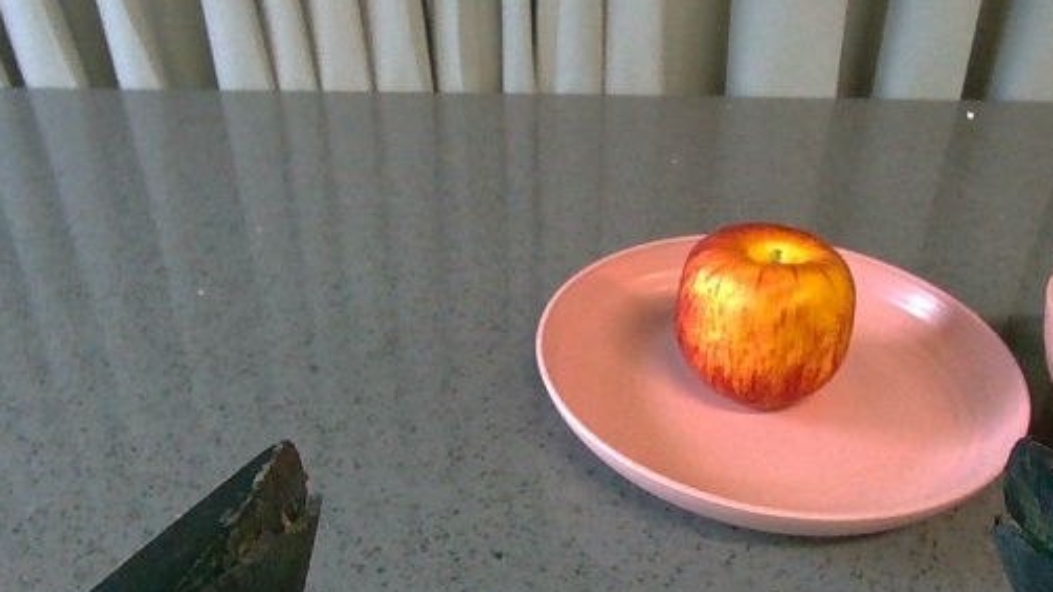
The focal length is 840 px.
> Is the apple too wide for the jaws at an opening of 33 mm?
yes
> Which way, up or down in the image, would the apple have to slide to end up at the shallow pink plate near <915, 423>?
down
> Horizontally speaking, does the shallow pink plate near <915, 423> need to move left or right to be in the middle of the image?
left
